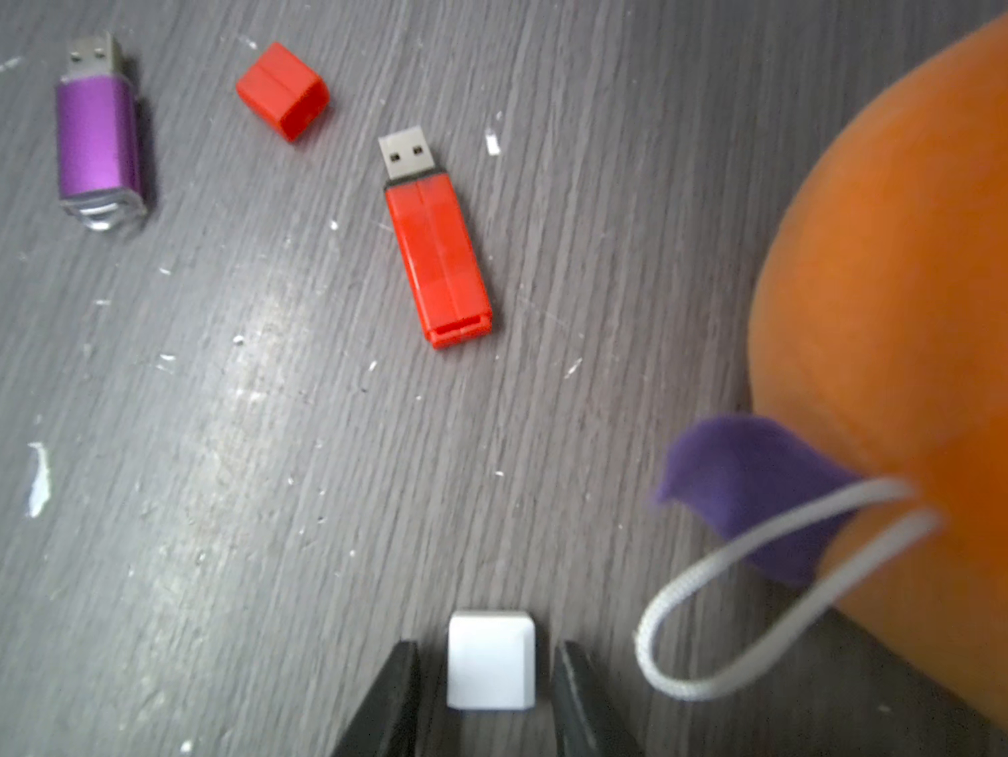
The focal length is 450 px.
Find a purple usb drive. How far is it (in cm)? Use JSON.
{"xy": [101, 188], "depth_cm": 11.1}
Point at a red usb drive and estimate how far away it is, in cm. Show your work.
Location: (445, 277)
Edges: (400, 131), (463, 341)
Size in the image = √((463 − 400)² + (341 − 131)²) = 219 px
Physical size ≈ 5.5 cm
Depth = focal length × physical size / size in the image = 450 × 5.5 / 219 = 11.3 cm
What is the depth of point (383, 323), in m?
0.113
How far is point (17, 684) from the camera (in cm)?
9.7
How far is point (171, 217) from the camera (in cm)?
11.8
